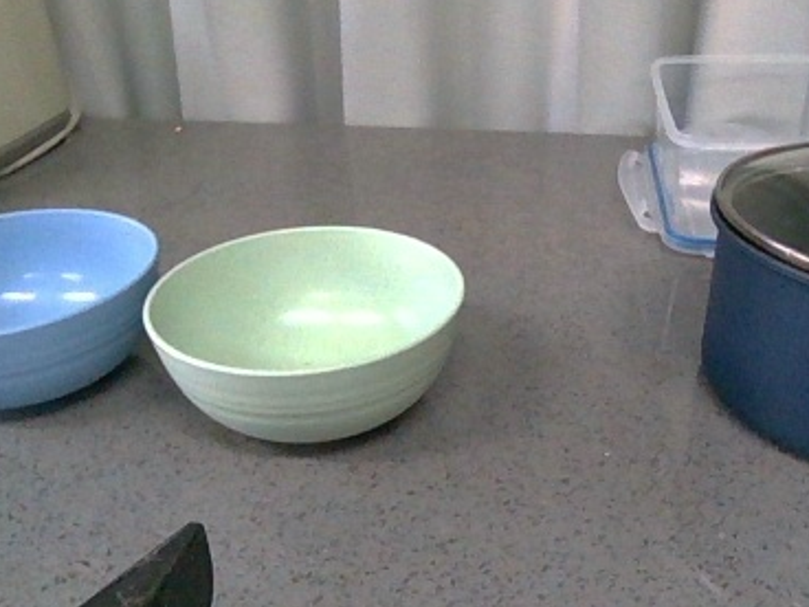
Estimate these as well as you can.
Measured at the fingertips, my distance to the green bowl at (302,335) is thirty-five centimetres.
